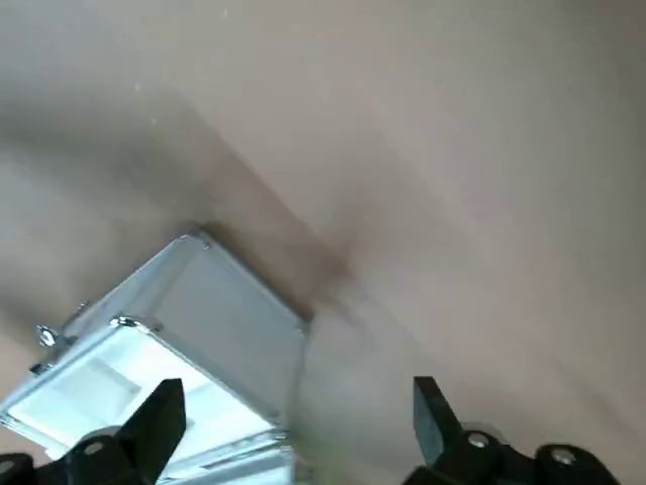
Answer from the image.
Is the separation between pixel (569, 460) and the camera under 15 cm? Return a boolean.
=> true
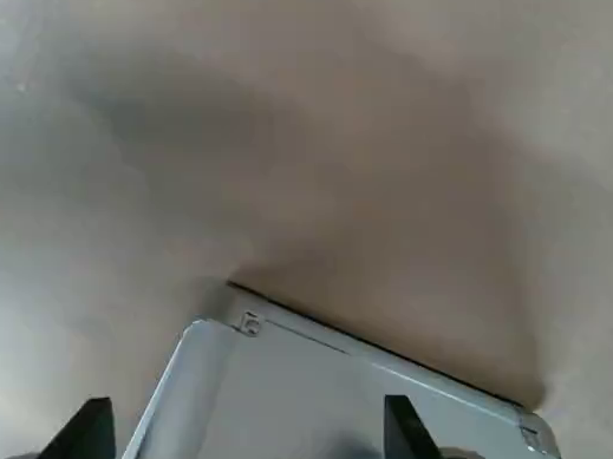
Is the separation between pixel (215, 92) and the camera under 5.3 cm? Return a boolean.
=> false
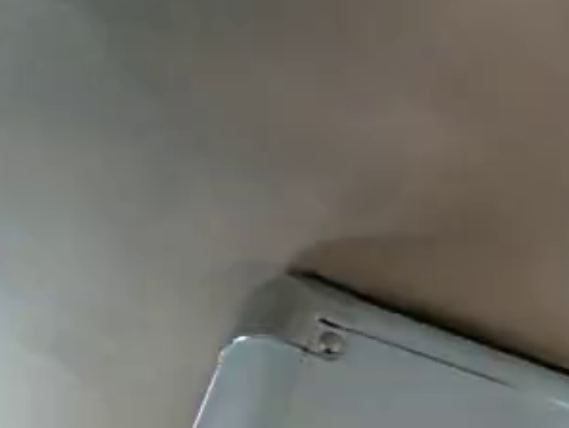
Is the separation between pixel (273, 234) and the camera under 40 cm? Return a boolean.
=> true
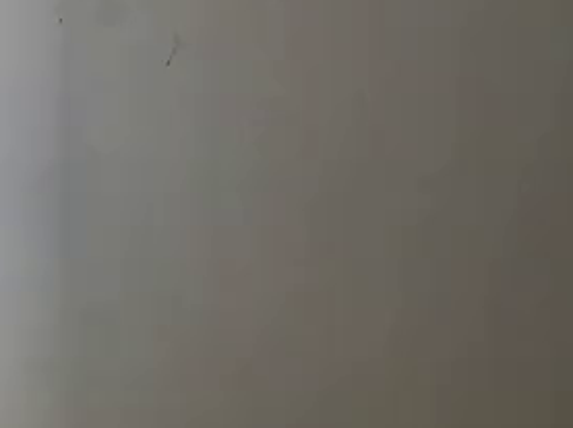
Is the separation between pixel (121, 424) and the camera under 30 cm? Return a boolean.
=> false
